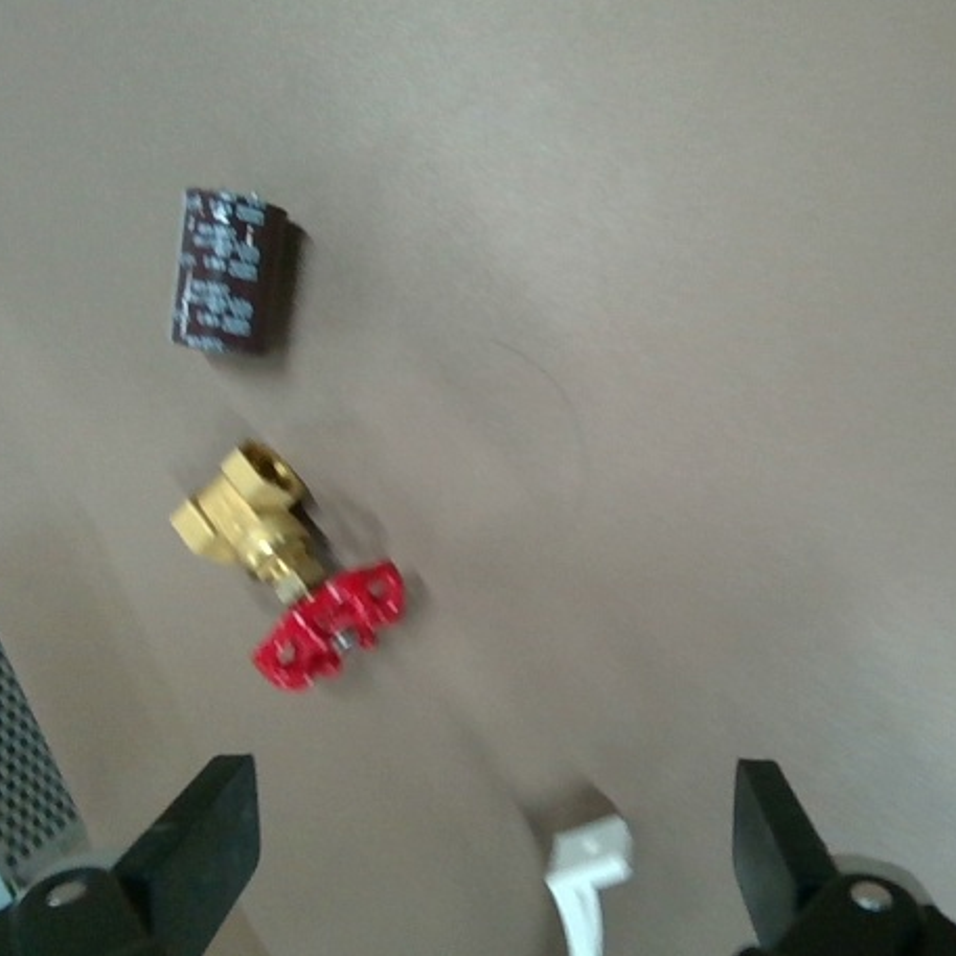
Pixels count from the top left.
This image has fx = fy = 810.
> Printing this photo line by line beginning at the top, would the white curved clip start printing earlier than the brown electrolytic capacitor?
No.
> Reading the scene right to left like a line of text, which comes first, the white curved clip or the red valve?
The white curved clip.
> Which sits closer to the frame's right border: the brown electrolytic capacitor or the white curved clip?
The white curved clip.
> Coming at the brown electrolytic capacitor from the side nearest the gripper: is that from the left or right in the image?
Right.
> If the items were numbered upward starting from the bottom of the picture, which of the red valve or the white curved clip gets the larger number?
The red valve.
